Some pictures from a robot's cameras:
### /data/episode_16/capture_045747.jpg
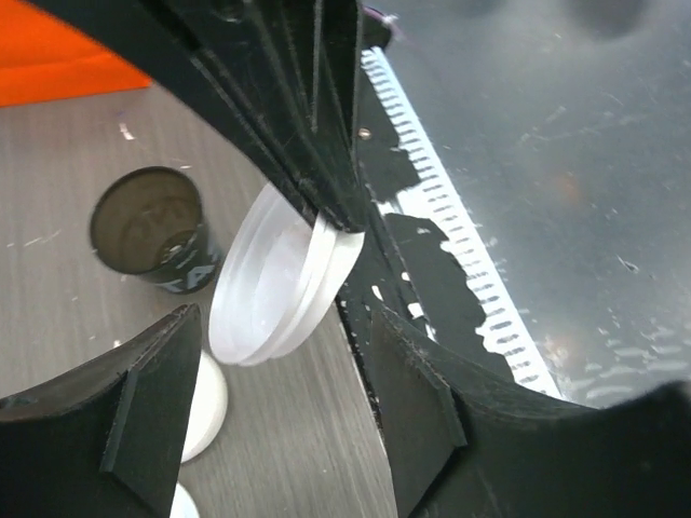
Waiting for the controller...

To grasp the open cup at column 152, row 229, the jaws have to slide left.
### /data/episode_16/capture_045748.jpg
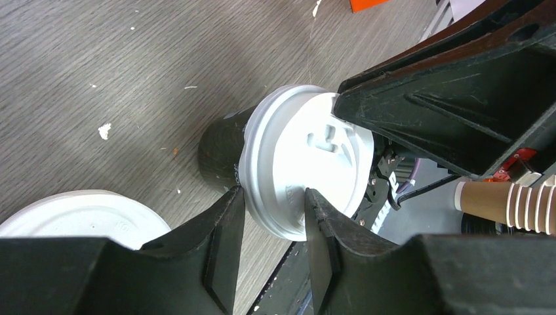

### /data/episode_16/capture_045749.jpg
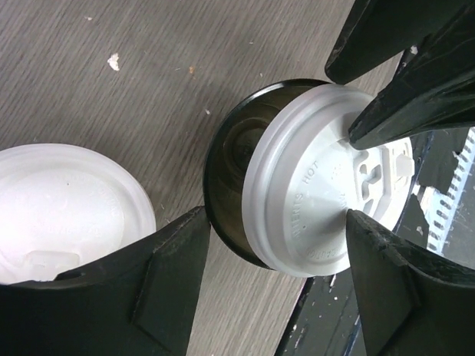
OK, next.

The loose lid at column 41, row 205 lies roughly 11 centimetres from the fingertips.
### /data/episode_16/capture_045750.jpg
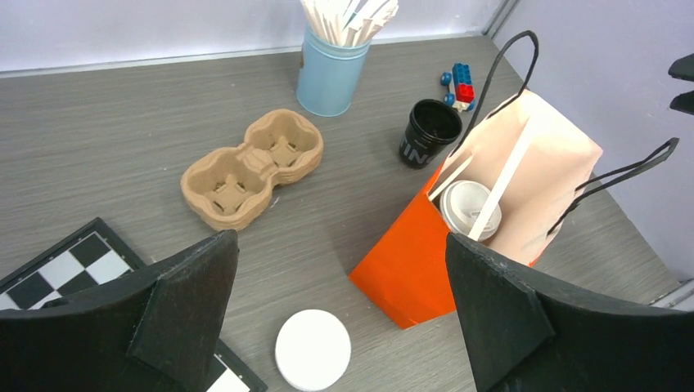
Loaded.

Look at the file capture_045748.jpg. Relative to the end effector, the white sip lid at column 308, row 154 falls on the right.
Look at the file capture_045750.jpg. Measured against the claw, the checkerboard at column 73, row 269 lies left.
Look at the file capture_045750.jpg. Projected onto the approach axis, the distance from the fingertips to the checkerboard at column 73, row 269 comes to 13 centimetres.
